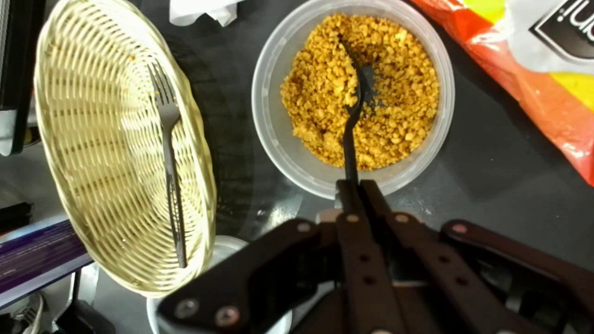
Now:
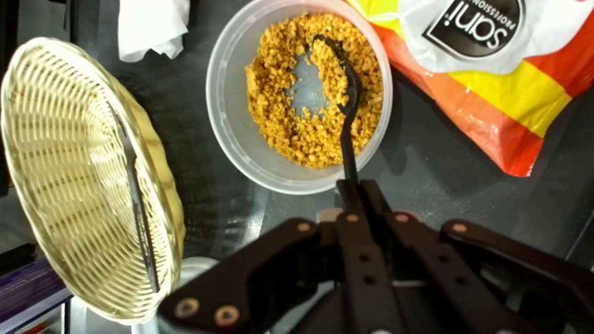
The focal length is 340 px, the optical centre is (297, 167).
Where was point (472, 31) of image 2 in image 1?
[587, 30]
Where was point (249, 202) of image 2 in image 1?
[285, 186]
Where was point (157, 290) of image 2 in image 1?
[184, 266]
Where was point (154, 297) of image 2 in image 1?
[180, 273]
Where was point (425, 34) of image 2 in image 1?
[532, 28]
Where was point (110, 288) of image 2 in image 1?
[133, 259]
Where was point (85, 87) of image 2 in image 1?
[124, 48]
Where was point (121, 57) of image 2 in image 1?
[171, 19]
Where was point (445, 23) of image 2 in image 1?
[558, 18]
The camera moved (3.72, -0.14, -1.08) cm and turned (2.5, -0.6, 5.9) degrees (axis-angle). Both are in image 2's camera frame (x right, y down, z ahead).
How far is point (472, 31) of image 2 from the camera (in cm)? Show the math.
In image 1: (587, 30)
Lens distortion: small
Corrected for the turn = (587, 30) rotated by (-2.5, 0.6, -5.9) degrees = (573, 17)
Parallax in x = 573 − 472 = 101 px
Pixels from centre = 573 − 297 = 276 px
Depth = (focal length × move right − pixels from centre × move ahead) ÷ parallax = (340 × 3.72 − 276 × (-1.08)) ÷ 101 = (1264.8 − (-298.08)) ÷ 101 = 1562.88 ÷ 101 = 15.5 cm
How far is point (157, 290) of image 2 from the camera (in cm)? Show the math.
In image 1: (184, 266)
Lens distortion: small
Corrected for the turn = (184, 266) rotated by (-2.5, 0.6, -5.9) degrees = (198, 293)
Parallax in x = 198 − 157 = 41 px
Pixels from centre = 198 − 297 = -99 px
Depth = (focal length × move right − pixels from centre × move ahead) ÷ parallax = (340 × 3.72 − (-99) × (-1.08)) ÷ 41 = (1264.8 − 106.92) ÷ 41 = 1157.88 ÷ 41 = 28.2 cm
